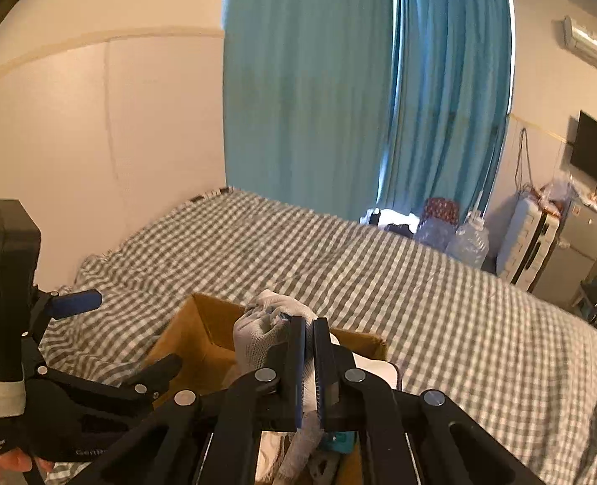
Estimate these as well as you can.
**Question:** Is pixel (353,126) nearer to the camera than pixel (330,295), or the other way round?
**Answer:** pixel (330,295)

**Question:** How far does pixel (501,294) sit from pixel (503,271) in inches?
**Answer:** 55.2 in

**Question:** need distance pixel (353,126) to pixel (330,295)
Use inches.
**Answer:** 50.7 in

